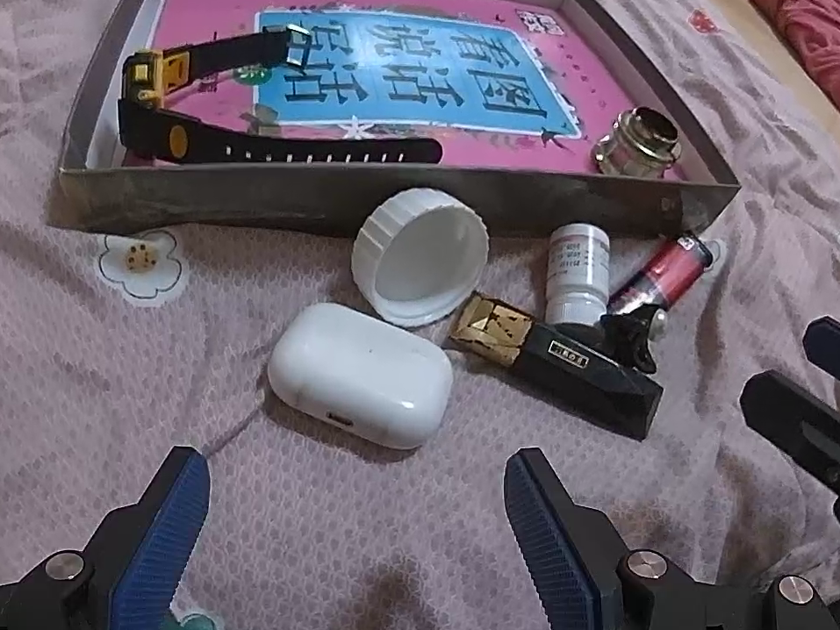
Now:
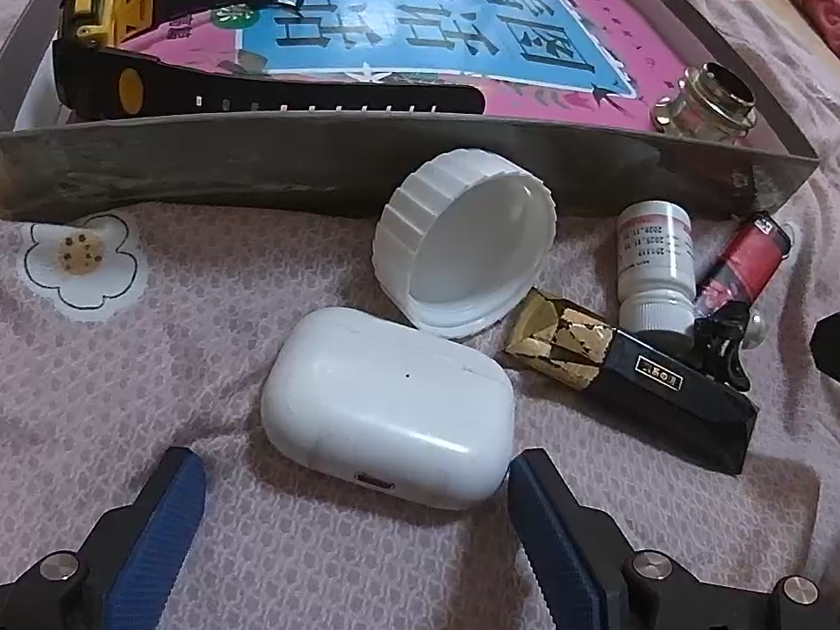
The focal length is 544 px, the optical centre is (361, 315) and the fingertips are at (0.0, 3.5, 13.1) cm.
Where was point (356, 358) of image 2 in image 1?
[336, 339]
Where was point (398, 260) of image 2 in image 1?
[367, 268]
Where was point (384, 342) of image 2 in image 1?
[356, 328]
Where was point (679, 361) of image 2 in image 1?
[587, 347]
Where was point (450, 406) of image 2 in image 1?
[401, 375]
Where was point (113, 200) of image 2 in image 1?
[164, 220]
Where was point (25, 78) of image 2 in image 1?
[91, 123]
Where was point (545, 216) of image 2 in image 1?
[480, 237]
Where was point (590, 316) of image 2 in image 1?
[516, 311]
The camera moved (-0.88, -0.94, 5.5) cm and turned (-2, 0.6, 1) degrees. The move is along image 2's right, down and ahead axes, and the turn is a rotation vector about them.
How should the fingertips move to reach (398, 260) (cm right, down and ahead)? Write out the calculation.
In image 1: (367, 268)
Lens distortion: small
Without the rotation = (367, 268) rotated by (2, -0.6, -1) degrees = (360, 249)
Shift in x = 360 − 398 = -38 px
Pixels from centre = 360 − 361 = -1 px
Depth = (focal length × move right − pixels from centre × move ahead) ÷ shift = (544 × (-0.88) − (-1) × 5.5) ÷ (-38) = (-478.72 − (-5.5)) ÷ (-38) = -473.22 ÷ (-38) = 12.5 cm
Right of the camera = (x − centre x) × depth ÷ focal length = (398 − 361) × 12.5 ÷ 544 = 0.9 cm
Down from the camera = (y − centre y) × depth ÷ focal length = (260 − 315) × 12.5 ÷ 544 = -1.3 cm
From the fingertips = (right, down, depth) − fingertips = (0.9, -1.3, 12.5) − (0.0, 3.5, 13.1) = (0.9, -4.8, -0.6) cm
Is that point where the fingertips would close? no
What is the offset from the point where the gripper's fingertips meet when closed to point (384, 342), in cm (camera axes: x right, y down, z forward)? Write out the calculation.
In image 1: (356, 328)
Lens distortion: small
Without the rotation = (356, 328) rotated by (2, -0.6, -1) degrees = (350, 309)
Shift in x = 350 − 384 = -34 px
Pixels from centre = 350 − 361 = -11 px
Depth = (focal length × move right − pixels from centre × move ahead) ÷ shift = (544 × (-0.88) − (-11) × 5.5) ÷ (-34) = (-478.72 − (-60.5)) ÷ (-34) = -418.22 ÷ (-34) = 12.3 cm
Right of the camera = (x − centre x) × depth ÷ focal length = (384 − 361) × 12.3 ÷ 544 = 0.5 cm
Down from the camera = (y − centre y) × depth ÷ focal length = (342 − 315) × 12.3 ÷ 544 = 0.6 cm
From the fingertips = (right, down, depth) − fingertips = (0.5, 0.6, 12.3) − (0.0, 3.5, 13.1) = (0.5, -2.9, -0.8) cm
Is that point where the fingertips would close? no
